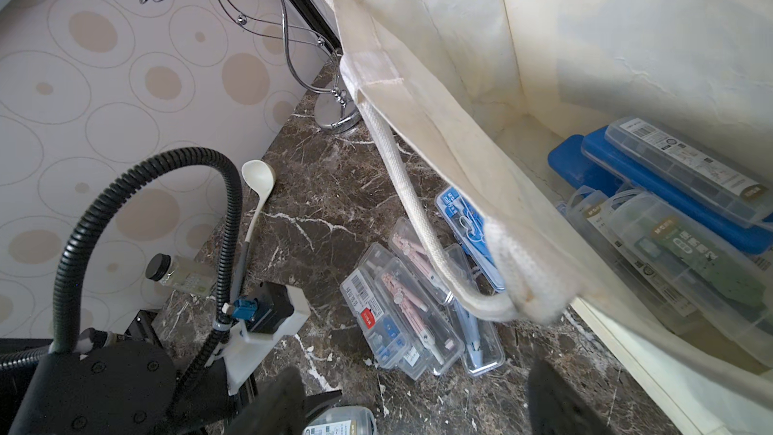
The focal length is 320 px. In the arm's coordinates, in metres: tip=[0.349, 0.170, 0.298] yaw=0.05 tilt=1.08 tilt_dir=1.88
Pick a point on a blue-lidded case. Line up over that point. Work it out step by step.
Blue-lidded case: at (465, 221)
Where the gripper would land: (539, 405)
Gap right in the image: about -0.055 m
Gap up in the image: about 0.193 m
Image right, in the arm's axes = (cos(yaw), sin(yaw)) = (cos(0.05), sin(0.05)) = (0.999, 0.050)
Image up, in the arm's axes = (-sin(yaw), cos(yaw)) = (-0.050, 0.999)
Move = gap right * image right + gap up * image up = -0.055 * (0.999, 0.050) + 0.193 * (-0.050, 0.999) = (-0.065, 0.190) m
Goal = tip + move = (0.349, 0.170) + (-0.065, 0.190) = (0.284, 0.360) m
Length of the move = sqrt((-0.065)^2 + 0.190^2) = 0.201 m
Lined up to begin with (within 0.02 m)? 0.201 >= 0.02, so no
